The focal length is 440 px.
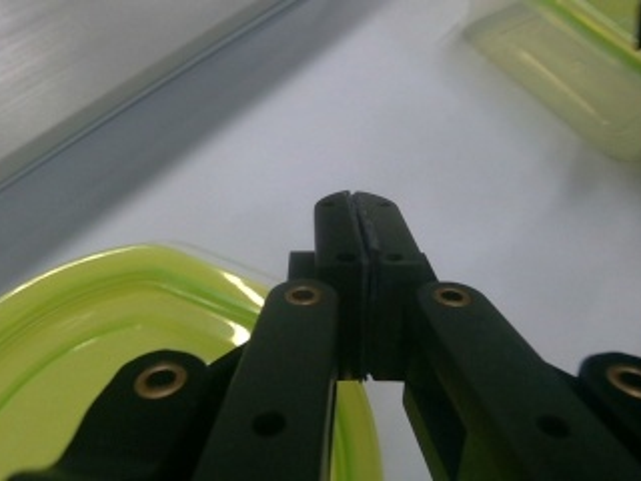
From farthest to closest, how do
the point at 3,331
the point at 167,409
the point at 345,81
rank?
the point at 345,81 > the point at 3,331 > the point at 167,409

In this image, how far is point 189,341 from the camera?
0.162 metres

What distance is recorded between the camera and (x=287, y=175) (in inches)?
7.97

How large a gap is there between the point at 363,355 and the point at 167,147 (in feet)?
0.511

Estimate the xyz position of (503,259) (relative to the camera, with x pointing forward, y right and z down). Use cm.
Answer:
(19.3, 8.2, 0.8)

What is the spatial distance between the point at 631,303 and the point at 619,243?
0.100 ft

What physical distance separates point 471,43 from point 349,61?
8.1 cm

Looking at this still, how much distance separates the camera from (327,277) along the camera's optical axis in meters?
0.086

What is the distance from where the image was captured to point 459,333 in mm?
67

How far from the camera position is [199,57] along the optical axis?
0.225 meters

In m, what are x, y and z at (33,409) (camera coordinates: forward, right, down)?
(0.139, -0.092, 0.054)

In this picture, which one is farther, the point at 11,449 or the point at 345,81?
the point at 345,81

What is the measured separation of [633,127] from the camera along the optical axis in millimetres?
237

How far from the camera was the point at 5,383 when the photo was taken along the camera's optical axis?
14.3 centimetres

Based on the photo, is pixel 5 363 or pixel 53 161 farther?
pixel 53 161

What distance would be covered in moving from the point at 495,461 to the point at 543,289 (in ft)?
0.514

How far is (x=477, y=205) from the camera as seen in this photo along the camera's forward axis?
206 mm
